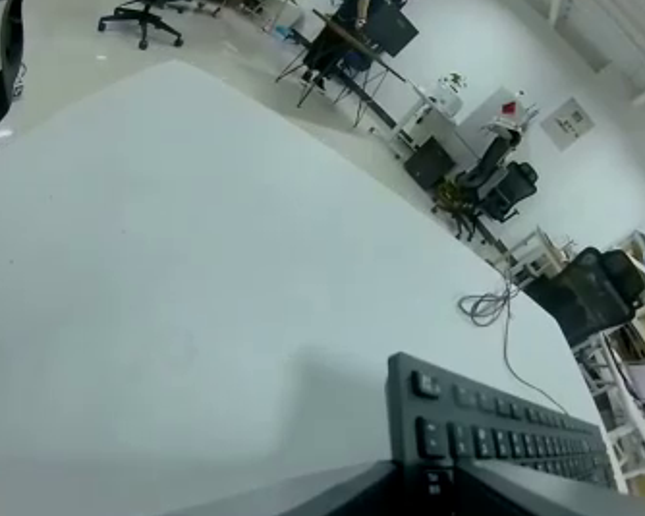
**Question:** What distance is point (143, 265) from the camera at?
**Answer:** approximately 5.5 inches

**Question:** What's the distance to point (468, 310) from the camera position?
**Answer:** approximately 10.9 inches

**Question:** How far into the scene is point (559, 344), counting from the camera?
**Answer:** approximately 16.1 inches

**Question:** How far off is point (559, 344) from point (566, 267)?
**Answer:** approximately 53.2 inches

